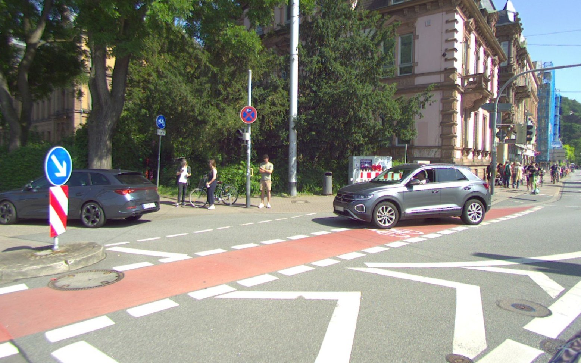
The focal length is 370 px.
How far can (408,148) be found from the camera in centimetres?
2126

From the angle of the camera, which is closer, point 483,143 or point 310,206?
point 310,206

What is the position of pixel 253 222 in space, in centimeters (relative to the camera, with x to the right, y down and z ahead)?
(-102, 109, 1021)

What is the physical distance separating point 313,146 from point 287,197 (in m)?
2.64

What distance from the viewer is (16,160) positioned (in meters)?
17.1

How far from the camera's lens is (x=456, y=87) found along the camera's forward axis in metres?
19.6

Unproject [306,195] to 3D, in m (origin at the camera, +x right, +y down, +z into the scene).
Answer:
(0.71, 0.59, 16.36)

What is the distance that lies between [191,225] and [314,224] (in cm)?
323

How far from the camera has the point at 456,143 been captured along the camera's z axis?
19.9 m

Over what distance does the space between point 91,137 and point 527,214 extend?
16.9m

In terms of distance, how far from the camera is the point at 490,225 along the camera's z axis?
9698mm

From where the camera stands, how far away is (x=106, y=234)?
8354 mm

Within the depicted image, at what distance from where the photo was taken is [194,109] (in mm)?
15164

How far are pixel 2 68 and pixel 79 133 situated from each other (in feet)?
25.7

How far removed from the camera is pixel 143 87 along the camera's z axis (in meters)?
36.0

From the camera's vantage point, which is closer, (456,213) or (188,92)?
(456,213)

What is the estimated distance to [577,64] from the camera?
1653 centimetres

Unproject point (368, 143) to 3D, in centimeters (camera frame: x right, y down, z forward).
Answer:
(379, -182, 1823)

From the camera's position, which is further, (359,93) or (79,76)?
(79,76)

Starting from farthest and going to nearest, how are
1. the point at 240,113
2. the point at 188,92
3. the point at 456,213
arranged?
the point at 188,92 > the point at 240,113 > the point at 456,213

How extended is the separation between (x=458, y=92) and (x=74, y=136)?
2002 cm

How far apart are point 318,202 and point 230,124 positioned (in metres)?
4.55

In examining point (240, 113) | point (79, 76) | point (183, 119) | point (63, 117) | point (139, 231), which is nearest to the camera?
point (139, 231)
